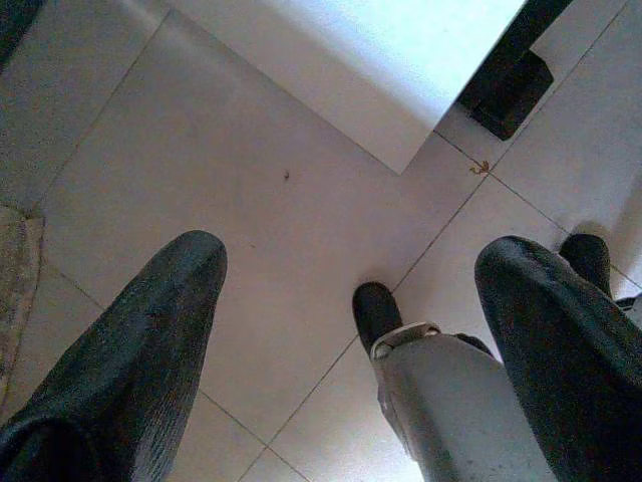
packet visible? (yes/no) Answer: No
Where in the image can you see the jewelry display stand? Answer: This photo doesn't show any jewelry display stand.
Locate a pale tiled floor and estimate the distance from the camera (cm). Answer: 252,171, 64.7 cm
